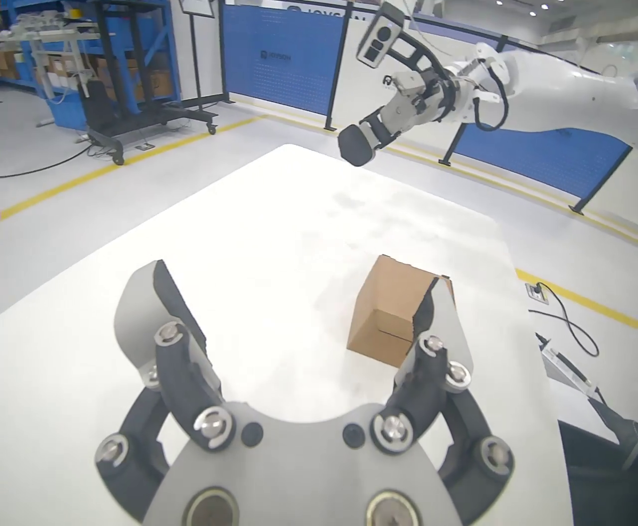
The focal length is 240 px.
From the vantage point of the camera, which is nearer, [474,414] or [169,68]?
[474,414]

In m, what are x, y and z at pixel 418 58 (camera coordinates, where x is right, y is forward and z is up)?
(0.159, 0.313, 0.291)

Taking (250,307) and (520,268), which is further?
(520,268)

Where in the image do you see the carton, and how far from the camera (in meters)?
[394,308], 0.217 meters

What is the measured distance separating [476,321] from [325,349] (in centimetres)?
23.5

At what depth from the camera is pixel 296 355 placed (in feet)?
0.828

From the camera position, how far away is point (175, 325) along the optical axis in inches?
3.06

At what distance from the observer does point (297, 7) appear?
7.704 ft

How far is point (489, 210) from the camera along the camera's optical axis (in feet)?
6.579

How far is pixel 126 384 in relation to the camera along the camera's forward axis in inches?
7.96

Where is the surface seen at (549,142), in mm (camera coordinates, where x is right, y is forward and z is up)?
(2471, 2197, 1261)

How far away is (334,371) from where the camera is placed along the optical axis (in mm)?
247

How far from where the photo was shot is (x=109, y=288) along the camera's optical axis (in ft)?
0.871

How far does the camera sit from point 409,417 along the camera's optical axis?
0.065 m

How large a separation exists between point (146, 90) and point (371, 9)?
7.327 feet

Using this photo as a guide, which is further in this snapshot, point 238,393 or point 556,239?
point 556,239

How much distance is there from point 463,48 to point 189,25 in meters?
2.698

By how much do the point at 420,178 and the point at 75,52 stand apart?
2.995 metres
